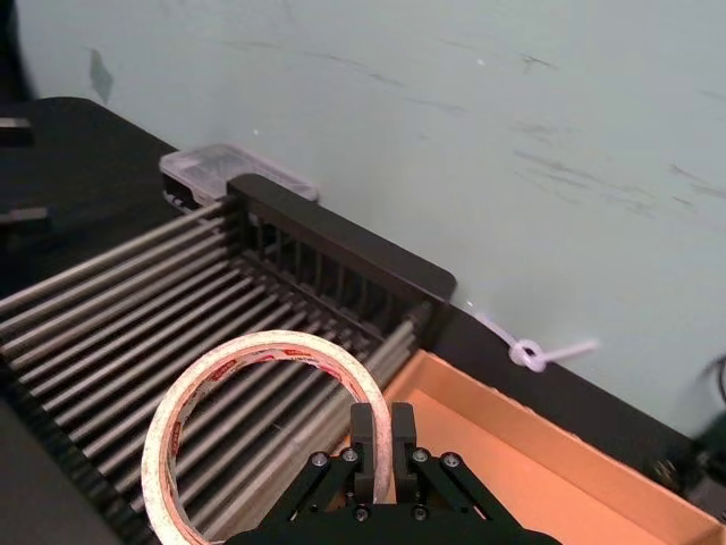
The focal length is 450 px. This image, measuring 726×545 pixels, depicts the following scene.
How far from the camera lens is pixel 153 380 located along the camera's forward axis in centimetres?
30.7

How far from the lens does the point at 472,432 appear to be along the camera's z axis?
0.319 m

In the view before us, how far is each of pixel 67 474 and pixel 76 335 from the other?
6.14 inches

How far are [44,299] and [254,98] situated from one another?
290 millimetres

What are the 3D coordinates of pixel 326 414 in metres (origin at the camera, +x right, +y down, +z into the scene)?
(-0.021, 0.070, 0.231)

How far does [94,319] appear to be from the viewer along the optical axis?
1.067 ft

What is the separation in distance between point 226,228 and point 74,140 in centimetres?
37.4

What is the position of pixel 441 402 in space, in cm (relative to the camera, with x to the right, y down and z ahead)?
(5.7, 9.2, 33.4)

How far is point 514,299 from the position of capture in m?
0.379

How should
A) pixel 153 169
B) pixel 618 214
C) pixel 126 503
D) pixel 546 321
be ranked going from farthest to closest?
pixel 153 169
pixel 546 321
pixel 618 214
pixel 126 503

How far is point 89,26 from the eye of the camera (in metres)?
0.620

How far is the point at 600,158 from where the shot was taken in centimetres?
28.7

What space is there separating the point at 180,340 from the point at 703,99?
36.8cm

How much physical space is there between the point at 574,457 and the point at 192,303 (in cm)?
30.8

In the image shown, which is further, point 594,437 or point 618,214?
point 594,437

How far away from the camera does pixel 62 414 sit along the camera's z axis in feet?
0.926

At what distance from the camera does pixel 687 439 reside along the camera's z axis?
0.333 metres

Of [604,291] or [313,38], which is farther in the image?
[313,38]

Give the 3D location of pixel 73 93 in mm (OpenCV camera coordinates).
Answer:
(-493, -313, 745)

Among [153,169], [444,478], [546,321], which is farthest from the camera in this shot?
[153,169]

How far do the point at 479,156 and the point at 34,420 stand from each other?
1.151 feet

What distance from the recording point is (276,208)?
0.358m

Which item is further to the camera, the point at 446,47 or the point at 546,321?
the point at 546,321
